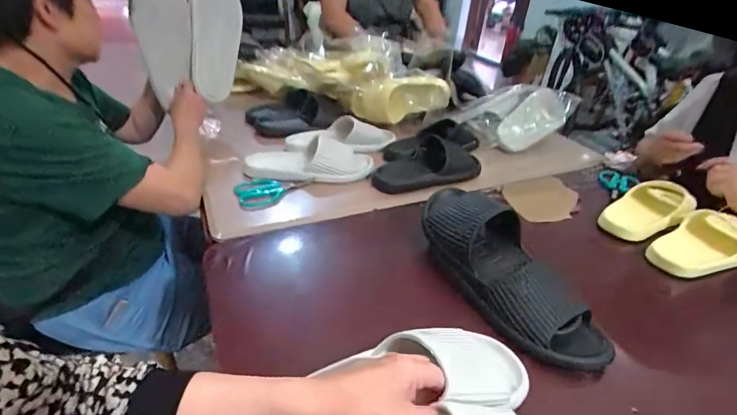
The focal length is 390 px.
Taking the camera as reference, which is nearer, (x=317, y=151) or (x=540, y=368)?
(x=540, y=368)

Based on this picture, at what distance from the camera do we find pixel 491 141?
1.00 meters

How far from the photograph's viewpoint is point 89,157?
23.95 inches

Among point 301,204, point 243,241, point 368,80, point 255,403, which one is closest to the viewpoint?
point 255,403

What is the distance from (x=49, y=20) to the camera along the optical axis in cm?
60.4

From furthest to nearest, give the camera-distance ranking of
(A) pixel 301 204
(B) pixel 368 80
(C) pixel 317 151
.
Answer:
(B) pixel 368 80 > (C) pixel 317 151 > (A) pixel 301 204

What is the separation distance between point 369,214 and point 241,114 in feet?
1.75

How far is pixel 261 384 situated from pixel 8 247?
20.90 inches

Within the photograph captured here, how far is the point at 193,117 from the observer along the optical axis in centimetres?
86.4

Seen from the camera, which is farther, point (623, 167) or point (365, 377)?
point (623, 167)

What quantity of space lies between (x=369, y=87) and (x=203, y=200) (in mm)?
453

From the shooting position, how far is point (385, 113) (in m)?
1.01

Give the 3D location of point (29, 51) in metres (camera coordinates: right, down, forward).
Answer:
(-0.543, -0.250, 0.623)

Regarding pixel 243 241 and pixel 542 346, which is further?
pixel 243 241

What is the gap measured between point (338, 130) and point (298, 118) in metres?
0.14

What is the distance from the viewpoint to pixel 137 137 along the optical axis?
0.97 m

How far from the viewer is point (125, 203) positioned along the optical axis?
0.65 meters

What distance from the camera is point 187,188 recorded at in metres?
0.70

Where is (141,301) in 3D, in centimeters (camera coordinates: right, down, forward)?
(-47.1, 19.4, 80.8)

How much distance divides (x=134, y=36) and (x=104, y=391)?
0.78 meters

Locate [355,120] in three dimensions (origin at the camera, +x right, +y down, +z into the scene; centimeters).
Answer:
(-3.1, -20.5, 92.2)

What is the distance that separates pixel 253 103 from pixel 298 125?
19.8 centimetres

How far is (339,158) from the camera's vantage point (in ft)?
2.61
